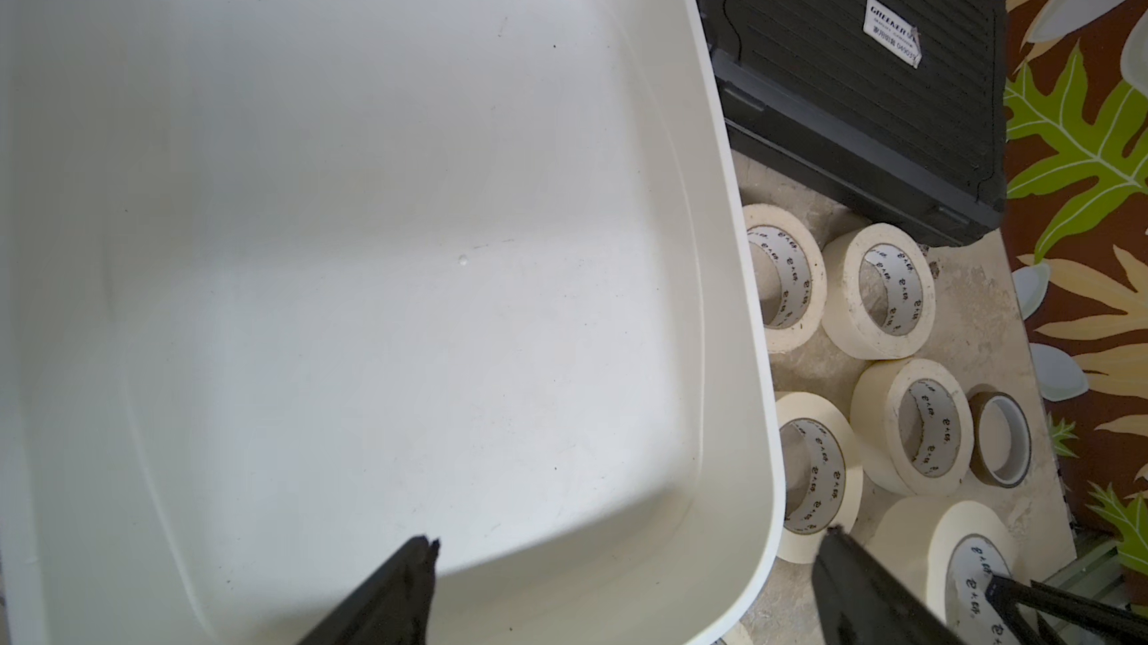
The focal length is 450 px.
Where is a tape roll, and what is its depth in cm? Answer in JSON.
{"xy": [904, 284], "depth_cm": 44.0}
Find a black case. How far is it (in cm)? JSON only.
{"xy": [887, 134], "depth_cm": 37.7}
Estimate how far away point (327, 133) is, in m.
0.286
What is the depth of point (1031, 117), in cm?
57.5
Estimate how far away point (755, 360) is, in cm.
27.7
